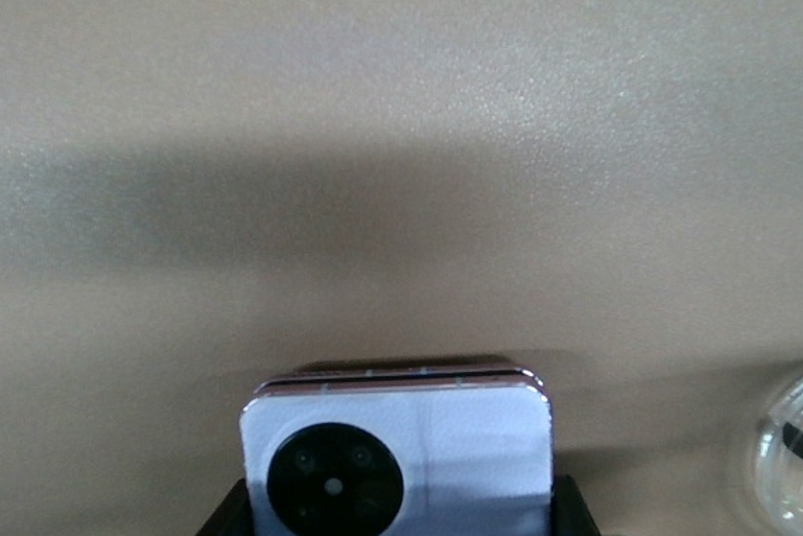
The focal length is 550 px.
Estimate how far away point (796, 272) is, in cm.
14.5
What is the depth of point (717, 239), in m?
0.142
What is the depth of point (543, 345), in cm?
14.7
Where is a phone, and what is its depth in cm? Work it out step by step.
Position in the image: (399, 498)
Edge pixels: (252, 502), (550, 491)
Apparent size = √((550 − 252)² + (502 − 491)²) = 298 px
Physical size ≈ 7.2 cm
Distance from the camera = focal length × physical size / apparent size = 550 × 7.2 / 298 = 13.3 cm
